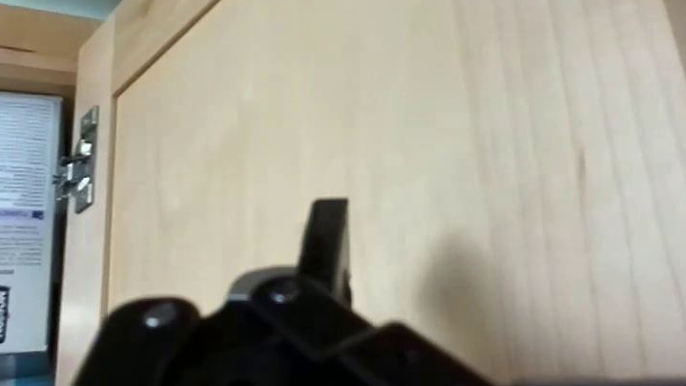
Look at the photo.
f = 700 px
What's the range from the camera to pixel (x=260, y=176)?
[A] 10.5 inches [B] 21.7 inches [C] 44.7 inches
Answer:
[A]
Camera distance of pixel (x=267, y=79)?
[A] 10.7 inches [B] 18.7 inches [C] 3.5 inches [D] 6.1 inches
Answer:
[A]
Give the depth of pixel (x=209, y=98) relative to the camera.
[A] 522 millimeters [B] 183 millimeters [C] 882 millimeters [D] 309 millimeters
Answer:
[D]
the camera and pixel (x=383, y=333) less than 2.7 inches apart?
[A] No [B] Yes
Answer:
[A]
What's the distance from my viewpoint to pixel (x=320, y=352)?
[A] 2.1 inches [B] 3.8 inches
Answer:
[B]
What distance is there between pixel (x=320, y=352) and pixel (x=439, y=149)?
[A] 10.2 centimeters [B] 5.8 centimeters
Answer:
[A]
